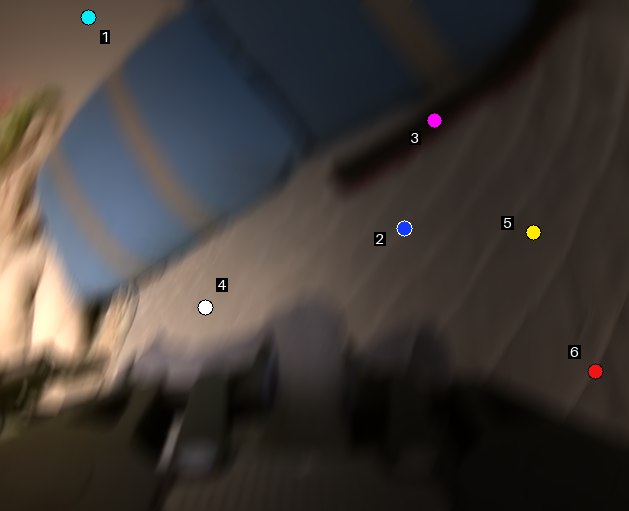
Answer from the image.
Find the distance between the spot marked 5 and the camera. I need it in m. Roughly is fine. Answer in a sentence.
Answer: I'd say 0.18m.
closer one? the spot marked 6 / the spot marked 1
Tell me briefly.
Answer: the spot marked 6
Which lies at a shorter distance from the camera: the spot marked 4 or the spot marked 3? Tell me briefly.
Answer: The spot marked 3.
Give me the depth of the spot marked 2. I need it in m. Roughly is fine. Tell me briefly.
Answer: 0.28m.
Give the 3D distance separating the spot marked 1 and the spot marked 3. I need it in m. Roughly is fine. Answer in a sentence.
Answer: That's roughly 0.93m.
